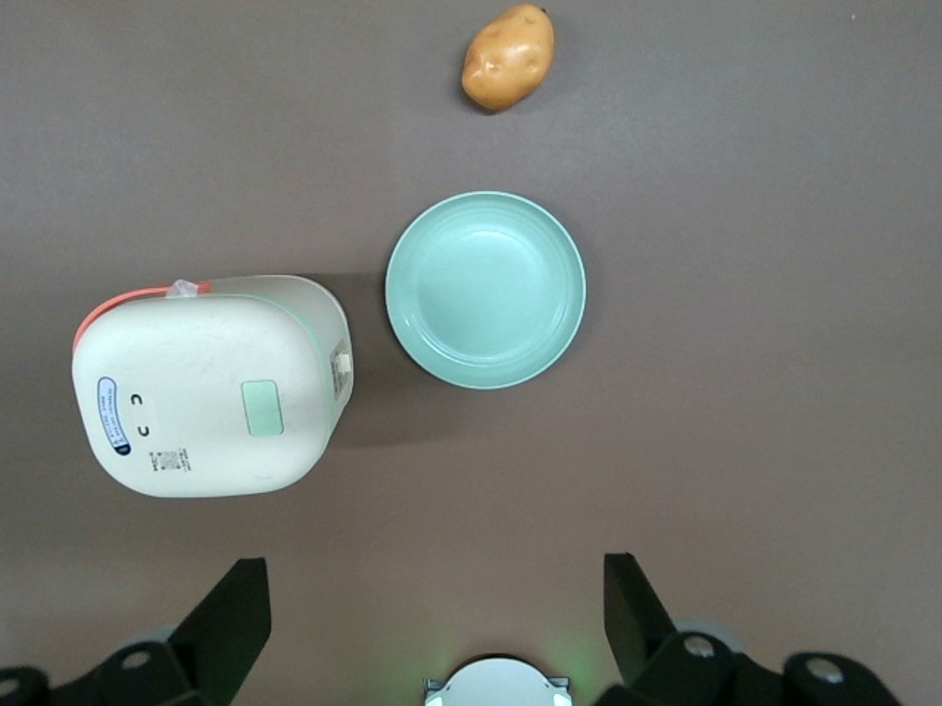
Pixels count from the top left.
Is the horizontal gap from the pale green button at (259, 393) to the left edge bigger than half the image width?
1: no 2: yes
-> 1
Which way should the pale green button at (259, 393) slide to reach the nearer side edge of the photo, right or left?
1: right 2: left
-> 2
